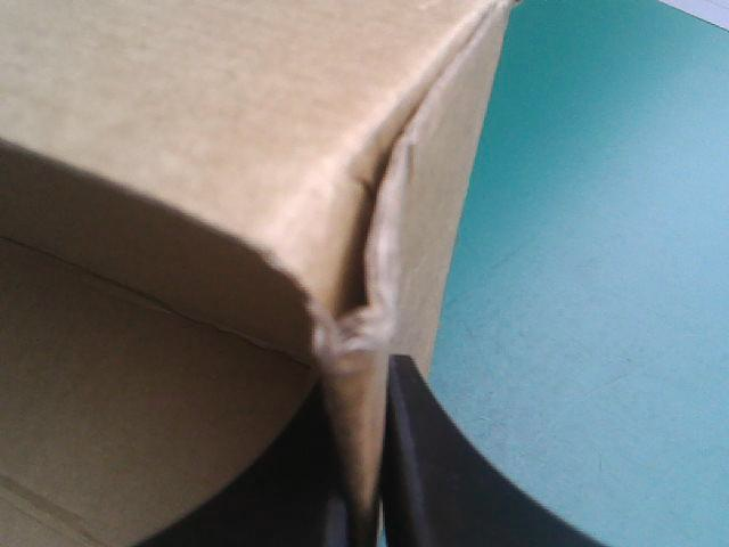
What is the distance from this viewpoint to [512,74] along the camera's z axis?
1.327 feet

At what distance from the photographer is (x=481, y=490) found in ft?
0.24

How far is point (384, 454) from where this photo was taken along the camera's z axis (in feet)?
0.33

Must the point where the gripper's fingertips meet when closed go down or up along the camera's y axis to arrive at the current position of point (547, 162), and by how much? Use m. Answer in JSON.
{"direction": "up", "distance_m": 0.085}

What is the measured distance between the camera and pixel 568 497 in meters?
0.24

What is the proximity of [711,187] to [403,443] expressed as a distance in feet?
1.11

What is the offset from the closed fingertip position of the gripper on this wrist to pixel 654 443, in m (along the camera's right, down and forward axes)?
(0.130, 0.057, 0.134)

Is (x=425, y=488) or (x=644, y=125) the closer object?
(x=425, y=488)

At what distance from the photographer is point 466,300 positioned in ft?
0.98

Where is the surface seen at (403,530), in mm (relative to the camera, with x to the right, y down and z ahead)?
(5, 35, 70)

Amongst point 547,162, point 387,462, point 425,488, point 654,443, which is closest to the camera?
point 425,488

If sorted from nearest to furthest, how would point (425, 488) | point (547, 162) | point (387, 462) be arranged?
point (425, 488)
point (387, 462)
point (547, 162)

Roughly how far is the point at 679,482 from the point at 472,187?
0.601ft

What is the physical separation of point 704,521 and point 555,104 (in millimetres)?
260

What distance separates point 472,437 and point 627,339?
9.7cm

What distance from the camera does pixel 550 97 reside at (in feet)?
1.28

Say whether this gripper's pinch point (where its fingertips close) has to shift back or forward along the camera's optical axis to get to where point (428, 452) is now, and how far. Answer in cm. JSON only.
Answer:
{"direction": "back", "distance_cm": 4.1}

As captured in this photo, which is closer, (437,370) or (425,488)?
(425,488)

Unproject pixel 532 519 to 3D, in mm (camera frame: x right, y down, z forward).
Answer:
(19, 31, 65)

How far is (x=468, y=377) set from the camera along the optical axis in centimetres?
27.3

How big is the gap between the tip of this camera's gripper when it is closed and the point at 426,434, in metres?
0.04

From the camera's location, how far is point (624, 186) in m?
0.34

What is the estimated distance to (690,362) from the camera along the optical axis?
0.918 ft

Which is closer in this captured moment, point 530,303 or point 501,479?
point 501,479

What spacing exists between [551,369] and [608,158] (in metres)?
0.15

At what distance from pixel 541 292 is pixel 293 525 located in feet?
0.85

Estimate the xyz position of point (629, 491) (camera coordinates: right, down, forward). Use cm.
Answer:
(11.5, 10.6, 24.5)
